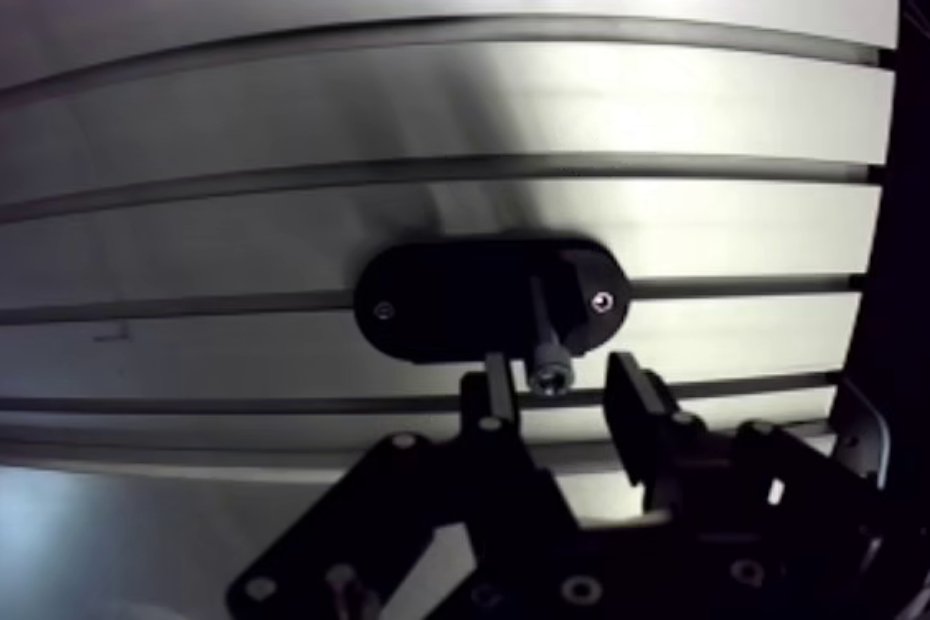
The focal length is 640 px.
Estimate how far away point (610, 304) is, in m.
0.233
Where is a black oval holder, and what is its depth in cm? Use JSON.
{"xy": [446, 305], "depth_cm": 23.2}
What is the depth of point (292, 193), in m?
0.224
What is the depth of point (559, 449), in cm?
27.5
